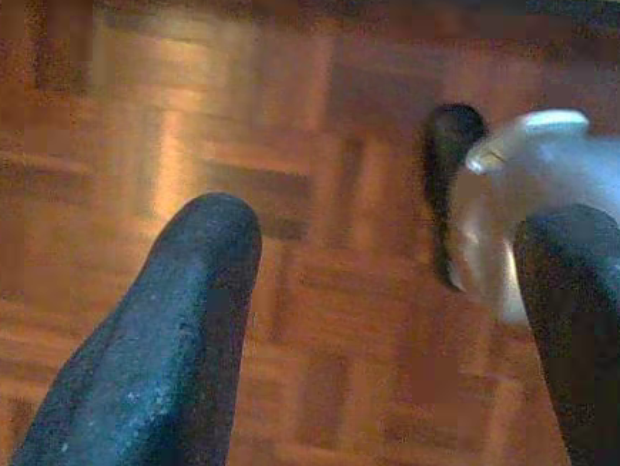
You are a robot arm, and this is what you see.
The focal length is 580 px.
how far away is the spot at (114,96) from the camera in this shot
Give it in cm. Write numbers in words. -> sixty-three centimetres
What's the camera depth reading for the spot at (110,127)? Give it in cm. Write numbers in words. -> sixty-four centimetres
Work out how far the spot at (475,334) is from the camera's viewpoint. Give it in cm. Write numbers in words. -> sixty-seven centimetres
